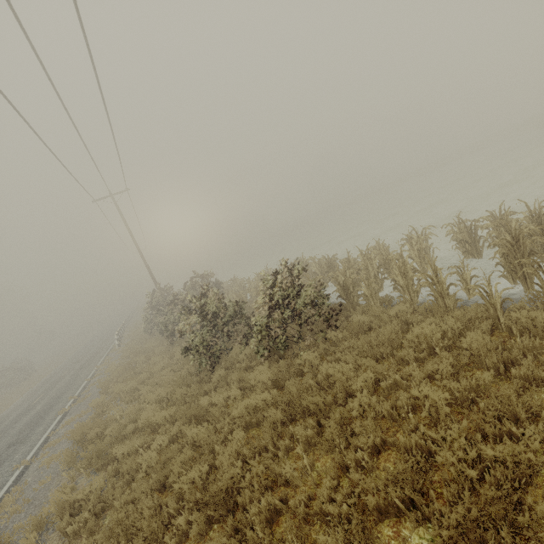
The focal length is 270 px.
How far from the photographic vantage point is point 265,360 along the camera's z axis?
8164 millimetres

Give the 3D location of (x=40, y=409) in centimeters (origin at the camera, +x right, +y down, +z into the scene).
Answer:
(-1341, 795, 1575)

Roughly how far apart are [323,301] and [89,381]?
17605 mm

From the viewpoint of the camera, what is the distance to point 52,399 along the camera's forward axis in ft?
54.7

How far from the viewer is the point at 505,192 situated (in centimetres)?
1681

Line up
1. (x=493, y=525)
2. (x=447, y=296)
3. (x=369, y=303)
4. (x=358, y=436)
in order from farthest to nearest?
(x=369, y=303) → (x=447, y=296) → (x=358, y=436) → (x=493, y=525)

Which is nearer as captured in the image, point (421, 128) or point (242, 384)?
point (242, 384)

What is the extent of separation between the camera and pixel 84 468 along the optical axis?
305 inches

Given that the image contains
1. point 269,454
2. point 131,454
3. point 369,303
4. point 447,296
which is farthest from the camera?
point 369,303

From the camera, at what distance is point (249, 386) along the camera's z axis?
790 centimetres

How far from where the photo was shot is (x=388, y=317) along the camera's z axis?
761cm

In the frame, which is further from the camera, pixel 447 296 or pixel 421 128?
pixel 421 128

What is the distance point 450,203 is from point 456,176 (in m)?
17.0

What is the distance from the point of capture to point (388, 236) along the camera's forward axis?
776 inches

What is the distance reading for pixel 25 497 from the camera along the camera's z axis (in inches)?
306

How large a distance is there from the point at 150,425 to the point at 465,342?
842 centimetres

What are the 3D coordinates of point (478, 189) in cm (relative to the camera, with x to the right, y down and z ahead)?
(1620, -651, 2138)

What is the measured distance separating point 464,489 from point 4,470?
14.3 metres

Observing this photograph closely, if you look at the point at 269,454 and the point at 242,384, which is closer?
the point at 269,454

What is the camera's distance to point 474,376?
4621 mm
